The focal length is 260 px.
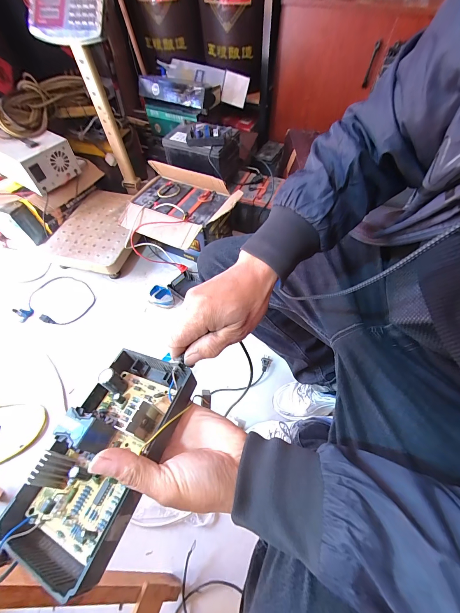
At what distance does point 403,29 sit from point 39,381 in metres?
1.610

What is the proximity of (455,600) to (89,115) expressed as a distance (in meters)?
1.424

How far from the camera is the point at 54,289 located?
95.2cm

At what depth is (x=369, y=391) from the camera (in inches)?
12.83

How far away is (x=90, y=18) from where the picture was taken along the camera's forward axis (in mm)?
665

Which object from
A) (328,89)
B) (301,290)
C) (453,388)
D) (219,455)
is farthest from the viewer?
(328,89)

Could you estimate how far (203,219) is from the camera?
34.45 inches

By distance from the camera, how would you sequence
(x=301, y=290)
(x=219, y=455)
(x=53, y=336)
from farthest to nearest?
(x=53, y=336) → (x=301, y=290) → (x=219, y=455)

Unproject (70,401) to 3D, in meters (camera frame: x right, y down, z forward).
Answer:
(-0.469, 0.281, 0.761)

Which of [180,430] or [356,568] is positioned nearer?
[356,568]

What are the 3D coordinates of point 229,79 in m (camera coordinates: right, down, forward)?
(-0.002, -0.893, 1.016)

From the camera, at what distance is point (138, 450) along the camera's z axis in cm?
25.2

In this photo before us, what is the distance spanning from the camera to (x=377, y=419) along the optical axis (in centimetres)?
30.7

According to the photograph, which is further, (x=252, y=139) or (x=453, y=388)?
(x=252, y=139)

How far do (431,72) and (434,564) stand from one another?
1.182 ft

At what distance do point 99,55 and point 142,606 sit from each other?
65.42 inches

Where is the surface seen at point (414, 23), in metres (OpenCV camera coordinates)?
(0.616, -0.946, 0.864)

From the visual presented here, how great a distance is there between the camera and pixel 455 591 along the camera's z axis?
164 millimetres

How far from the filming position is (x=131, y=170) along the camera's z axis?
42.59 inches

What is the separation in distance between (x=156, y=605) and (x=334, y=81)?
163.1 centimetres

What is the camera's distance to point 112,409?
0.281 m

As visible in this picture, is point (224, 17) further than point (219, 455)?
Yes

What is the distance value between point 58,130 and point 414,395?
1.381 meters
